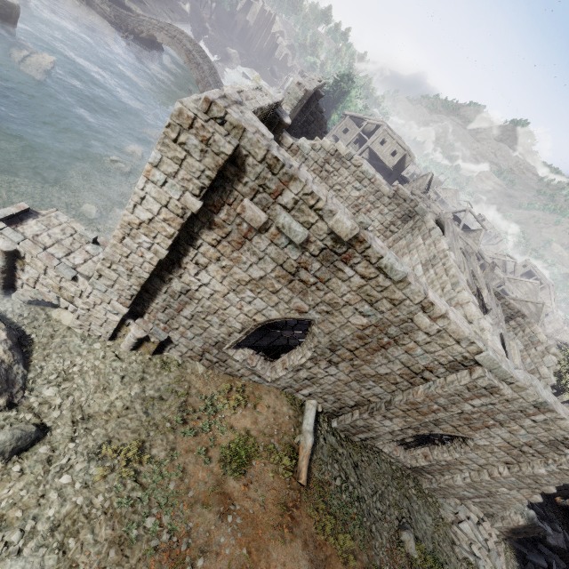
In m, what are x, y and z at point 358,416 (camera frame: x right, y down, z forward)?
(2.64, 4.70, 10.12)

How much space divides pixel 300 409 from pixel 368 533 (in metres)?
4.03

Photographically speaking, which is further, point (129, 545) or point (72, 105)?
point (72, 105)

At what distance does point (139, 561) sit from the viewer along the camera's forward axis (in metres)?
6.29

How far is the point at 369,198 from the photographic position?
15.4 m

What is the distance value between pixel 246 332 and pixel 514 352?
543 inches

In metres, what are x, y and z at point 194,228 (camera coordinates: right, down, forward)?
(-2.26, -1.39, 7.11)

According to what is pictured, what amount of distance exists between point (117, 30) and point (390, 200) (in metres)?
38.7

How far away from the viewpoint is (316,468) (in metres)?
8.95

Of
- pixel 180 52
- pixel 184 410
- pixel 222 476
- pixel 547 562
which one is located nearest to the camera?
pixel 222 476

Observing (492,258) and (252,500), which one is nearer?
(252,500)

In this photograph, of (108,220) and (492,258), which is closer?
(108,220)

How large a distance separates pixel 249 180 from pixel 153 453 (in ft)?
25.3

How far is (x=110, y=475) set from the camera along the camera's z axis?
728 cm

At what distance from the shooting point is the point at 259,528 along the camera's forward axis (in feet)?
23.0

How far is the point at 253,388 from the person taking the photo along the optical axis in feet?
33.3

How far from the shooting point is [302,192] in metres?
6.08

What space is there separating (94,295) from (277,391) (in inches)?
268

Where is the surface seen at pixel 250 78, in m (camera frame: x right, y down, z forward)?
(-9.02, -54.26, 75.00)

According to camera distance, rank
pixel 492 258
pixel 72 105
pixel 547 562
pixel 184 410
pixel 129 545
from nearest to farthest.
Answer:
1. pixel 129 545
2. pixel 184 410
3. pixel 547 562
4. pixel 72 105
5. pixel 492 258

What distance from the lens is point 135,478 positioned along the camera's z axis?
732 cm

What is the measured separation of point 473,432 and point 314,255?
8682 mm

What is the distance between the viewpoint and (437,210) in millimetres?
45625
